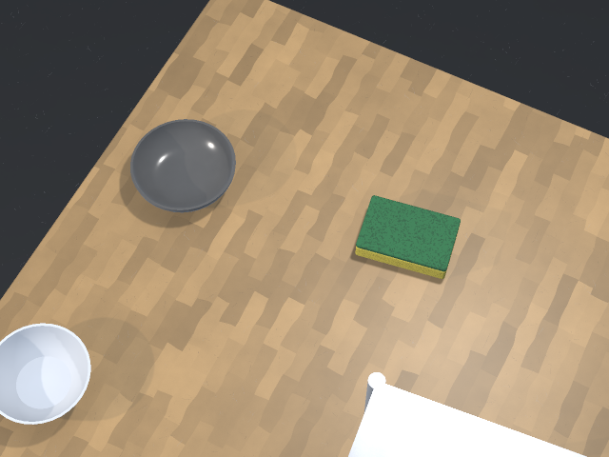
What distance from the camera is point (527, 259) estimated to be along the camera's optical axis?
133.6 centimetres

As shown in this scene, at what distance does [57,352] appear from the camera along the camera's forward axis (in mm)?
1280

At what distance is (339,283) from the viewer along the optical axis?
132.5 centimetres

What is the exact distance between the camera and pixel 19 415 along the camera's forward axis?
123.3 centimetres

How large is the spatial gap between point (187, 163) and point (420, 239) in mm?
311

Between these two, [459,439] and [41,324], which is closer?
[459,439]

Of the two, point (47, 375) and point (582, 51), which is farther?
point (582, 51)

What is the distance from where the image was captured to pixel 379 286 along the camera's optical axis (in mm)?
1323

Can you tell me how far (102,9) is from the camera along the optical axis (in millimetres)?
2624

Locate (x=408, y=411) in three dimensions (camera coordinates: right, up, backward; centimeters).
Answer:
(8.6, -15.0, -91.0)

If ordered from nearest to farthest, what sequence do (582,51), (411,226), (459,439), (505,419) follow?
(459,439)
(505,419)
(411,226)
(582,51)

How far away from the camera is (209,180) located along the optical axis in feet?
4.552

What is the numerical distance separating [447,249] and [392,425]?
441mm

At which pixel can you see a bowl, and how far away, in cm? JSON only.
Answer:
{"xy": [183, 166], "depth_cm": 139.8}

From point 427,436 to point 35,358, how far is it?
1.840 feet

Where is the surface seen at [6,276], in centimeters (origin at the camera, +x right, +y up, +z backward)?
(-62.1, -10.0, -230.5)

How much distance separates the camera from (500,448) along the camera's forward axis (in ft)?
2.935

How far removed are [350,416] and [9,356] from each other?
1.299ft
